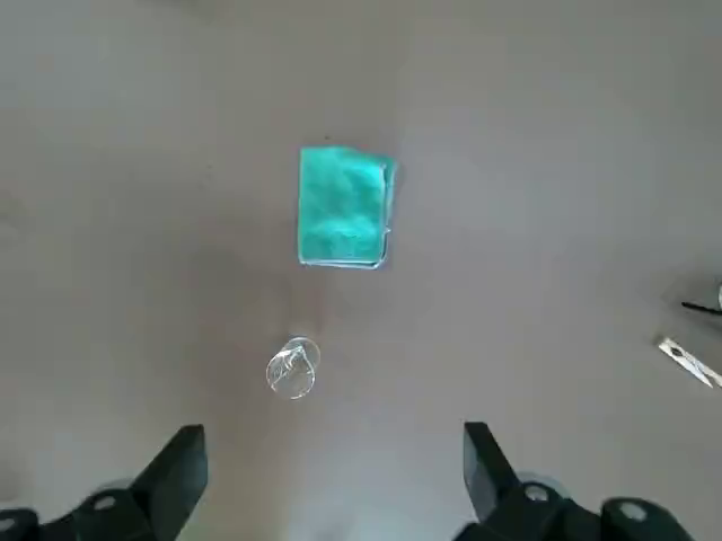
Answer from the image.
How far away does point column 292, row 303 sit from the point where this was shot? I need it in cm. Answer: around 58.5 centimeters
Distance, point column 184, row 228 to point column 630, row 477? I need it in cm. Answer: around 69.5 centimeters
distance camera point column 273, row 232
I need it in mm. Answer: around 571 millimeters
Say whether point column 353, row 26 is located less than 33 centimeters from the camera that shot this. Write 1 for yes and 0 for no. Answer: 0
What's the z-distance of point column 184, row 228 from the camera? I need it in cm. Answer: around 57.8 centimeters
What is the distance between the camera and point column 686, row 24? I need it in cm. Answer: around 50.5 centimeters
